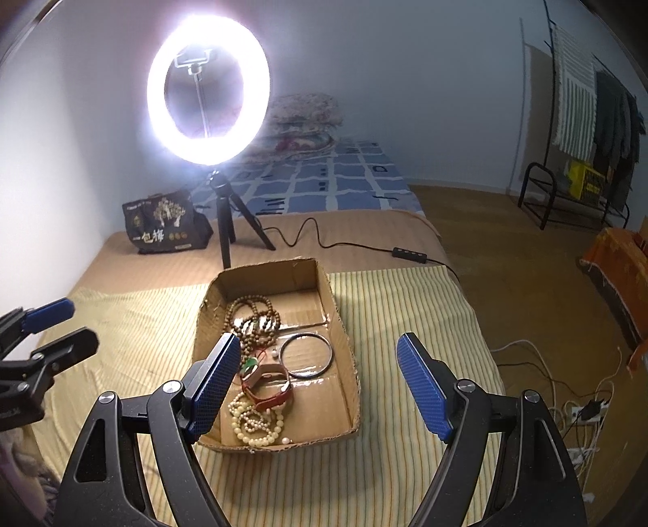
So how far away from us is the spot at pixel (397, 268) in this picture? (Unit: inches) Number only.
17.2
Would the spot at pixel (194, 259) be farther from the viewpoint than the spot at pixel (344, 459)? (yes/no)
yes
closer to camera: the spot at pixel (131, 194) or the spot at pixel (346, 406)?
spot at pixel (346, 406)
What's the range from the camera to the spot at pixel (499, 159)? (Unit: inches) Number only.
52.7
